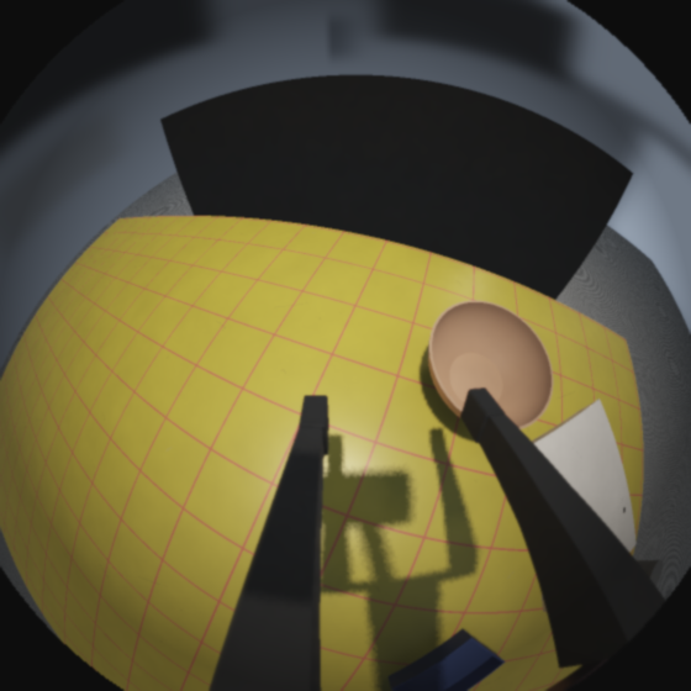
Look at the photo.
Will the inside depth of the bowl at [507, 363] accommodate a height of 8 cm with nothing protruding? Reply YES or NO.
NO
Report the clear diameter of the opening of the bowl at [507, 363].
11 cm
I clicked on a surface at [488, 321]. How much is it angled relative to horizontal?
59°
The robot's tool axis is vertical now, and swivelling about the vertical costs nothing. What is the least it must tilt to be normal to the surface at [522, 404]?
50°
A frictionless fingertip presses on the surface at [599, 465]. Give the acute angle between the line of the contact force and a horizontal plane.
90°
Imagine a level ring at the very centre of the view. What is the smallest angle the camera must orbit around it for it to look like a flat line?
58°
